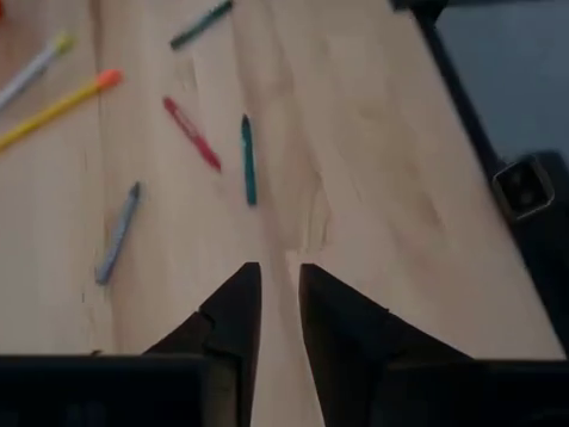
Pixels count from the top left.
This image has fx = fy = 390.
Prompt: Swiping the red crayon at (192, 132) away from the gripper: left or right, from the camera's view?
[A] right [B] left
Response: [B]

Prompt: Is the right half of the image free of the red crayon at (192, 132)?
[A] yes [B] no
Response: [A]

